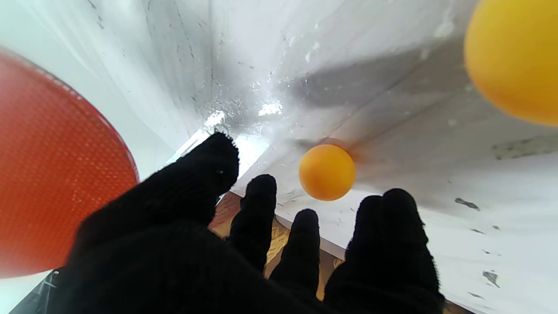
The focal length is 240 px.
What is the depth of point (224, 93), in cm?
21.9
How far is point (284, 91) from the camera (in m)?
0.160
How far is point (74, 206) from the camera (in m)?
0.128
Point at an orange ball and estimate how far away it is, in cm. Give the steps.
Pixel: (326, 169)
Opposite edges: (298, 172), (355, 172)
Size in the image = 355 - 298 = 57 px
Real size ≈ 3.8 cm
Depth = focal length * real size / size in the image = 240 * 3.8 / 57 = 16.0 cm
